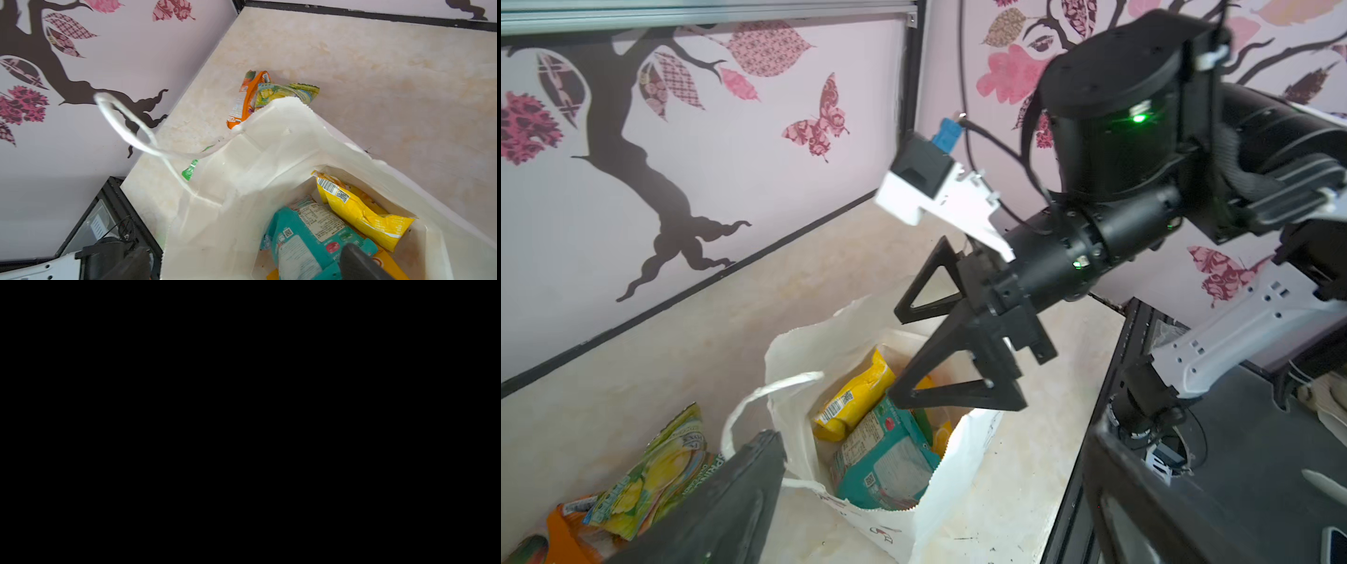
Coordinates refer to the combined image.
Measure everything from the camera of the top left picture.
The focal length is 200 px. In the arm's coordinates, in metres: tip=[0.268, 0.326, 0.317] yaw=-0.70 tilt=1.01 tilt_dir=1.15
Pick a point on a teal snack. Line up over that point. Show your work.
Teal snack: at (303, 248)
Where the gripper would land: (306, 253)
Offset right in the picture ≈ -0.003 m
Offset up in the picture ≈ 0.007 m
Picture right, in the arm's axes = (cos(yaw), sin(yaw)) = (cos(-0.70), sin(-0.70)) = (0.765, -0.644)
Picture up, in the arm's axes = (-sin(yaw), cos(yaw)) = (0.644, 0.765)
Move = offset right × picture right + offset up × picture up = -0.003 × (0.765, -0.644) + 0.007 × (0.644, 0.765) = (0.002, 0.007) m
New position = tip + move = (0.268, 0.326) + (0.002, 0.007) = (0.270, 0.333) m
Length of the move = √(0.002² + 0.007²) = 0.007 m
Lined up to begin with (within 0.02 m)? 0.007 < 0.02, so yes
